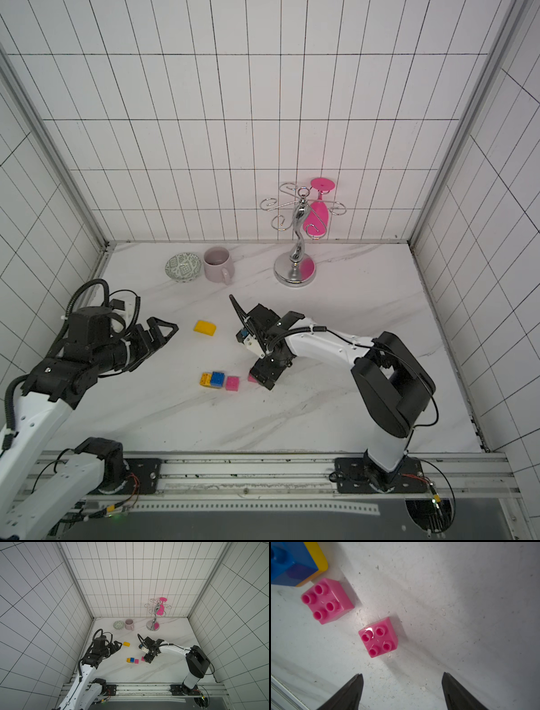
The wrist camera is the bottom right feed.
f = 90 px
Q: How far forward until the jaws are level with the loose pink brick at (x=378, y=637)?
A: approximately 1.9 centimeters
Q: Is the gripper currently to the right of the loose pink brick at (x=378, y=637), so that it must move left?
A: yes
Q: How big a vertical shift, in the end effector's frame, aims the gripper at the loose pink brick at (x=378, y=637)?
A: 3.5 centimeters up
